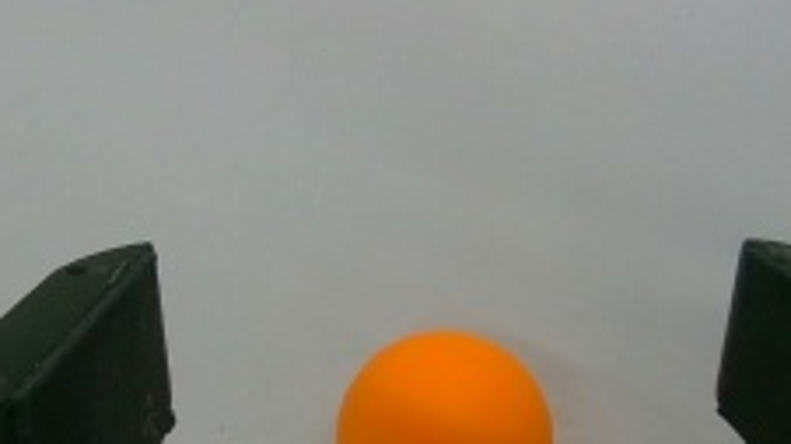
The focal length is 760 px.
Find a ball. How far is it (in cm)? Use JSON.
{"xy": [446, 442], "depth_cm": 13.2}
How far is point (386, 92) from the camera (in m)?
0.228
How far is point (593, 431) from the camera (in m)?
0.162
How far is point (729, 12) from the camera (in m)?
0.224
